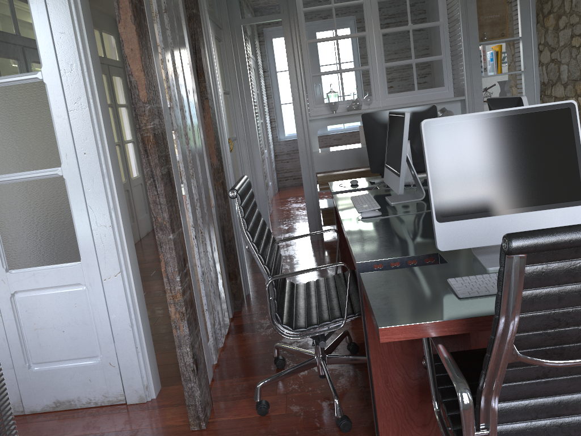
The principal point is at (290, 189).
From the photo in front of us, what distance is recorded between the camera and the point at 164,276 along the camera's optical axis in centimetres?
206

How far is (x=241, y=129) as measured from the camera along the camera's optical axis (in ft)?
15.4

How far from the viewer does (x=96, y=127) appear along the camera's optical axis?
2246 mm

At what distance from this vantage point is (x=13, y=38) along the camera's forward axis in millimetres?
2205

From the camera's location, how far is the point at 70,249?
2.36m

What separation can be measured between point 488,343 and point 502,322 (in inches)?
2.9

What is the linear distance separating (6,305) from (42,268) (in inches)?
10.3

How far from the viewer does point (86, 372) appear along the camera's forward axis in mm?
2437

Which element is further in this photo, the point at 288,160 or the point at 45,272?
the point at 288,160

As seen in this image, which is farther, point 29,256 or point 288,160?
point 288,160

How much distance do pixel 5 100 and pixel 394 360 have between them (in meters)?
1.98

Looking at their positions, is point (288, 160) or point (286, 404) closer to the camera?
point (286, 404)

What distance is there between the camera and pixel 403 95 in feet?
16.7

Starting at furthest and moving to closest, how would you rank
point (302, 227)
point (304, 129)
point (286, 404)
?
1. point (302, 227)
2. point (304, 129)
3. point (286, 404)

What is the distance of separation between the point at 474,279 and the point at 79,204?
68.3 inches

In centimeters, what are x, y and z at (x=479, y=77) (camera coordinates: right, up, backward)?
(177, 105, -470)

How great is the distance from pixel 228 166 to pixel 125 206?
1275mm

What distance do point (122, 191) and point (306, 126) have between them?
2.67m

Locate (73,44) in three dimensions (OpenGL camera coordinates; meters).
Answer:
(-0.94, 0.63, -2.18)

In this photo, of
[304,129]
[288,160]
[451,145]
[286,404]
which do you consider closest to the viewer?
[451,145]

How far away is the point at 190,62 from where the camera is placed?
3044 millimetres

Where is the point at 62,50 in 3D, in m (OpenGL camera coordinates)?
(-0.99, 0.61, -2.18)

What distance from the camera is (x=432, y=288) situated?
1477 millimetres
